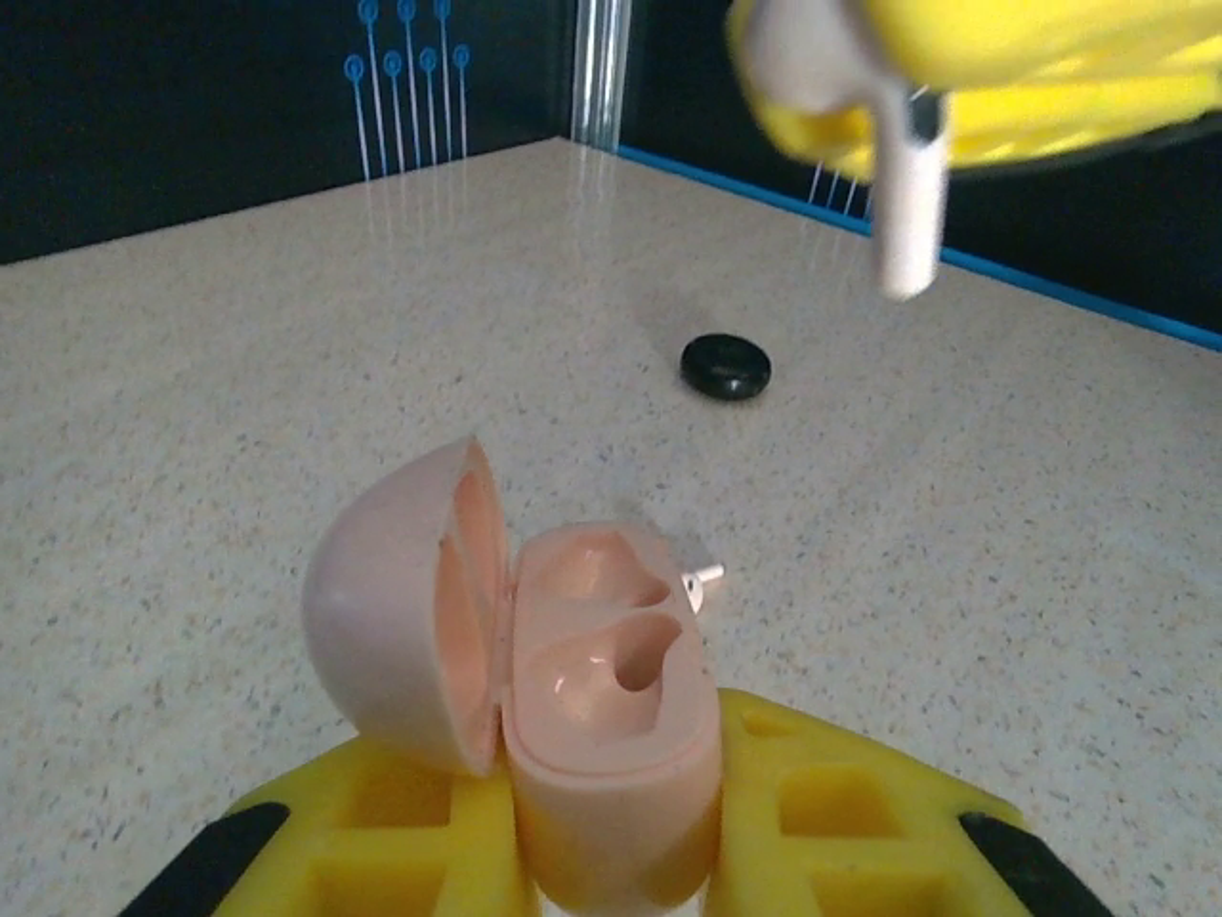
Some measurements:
Relative to the camera, what is the 3D location of the black round pebble? Give three values in cm along the axes x right, y down, z forward.
(6.1, -4.7, 39.0)
How is the tiny pale nub positioned relative to the camera? Give its x, y, z in cm, where the axes are x right, y down, z forward.
(3.5, 4.5, 28.8)
